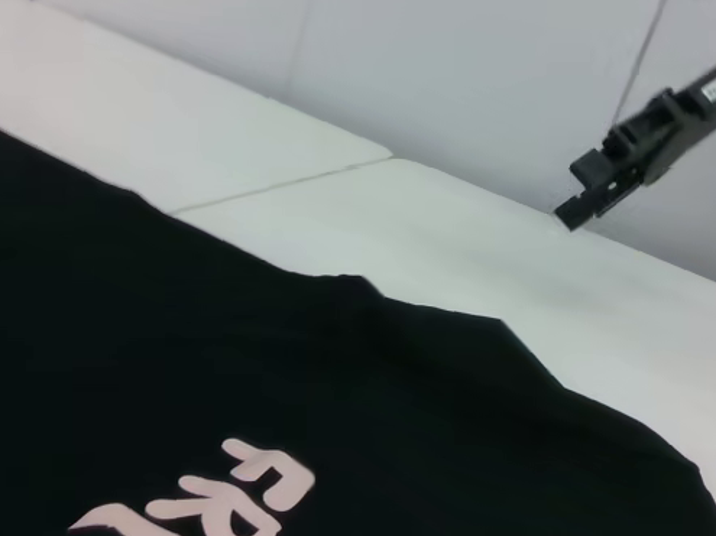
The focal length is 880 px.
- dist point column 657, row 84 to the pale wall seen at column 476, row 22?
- 18.1 cm.
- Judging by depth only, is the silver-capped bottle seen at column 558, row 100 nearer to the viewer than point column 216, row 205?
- No silver-capped bottle in view.
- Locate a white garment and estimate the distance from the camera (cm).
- Not in view.
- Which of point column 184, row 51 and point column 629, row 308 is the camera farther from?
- Point column 184, row 51.
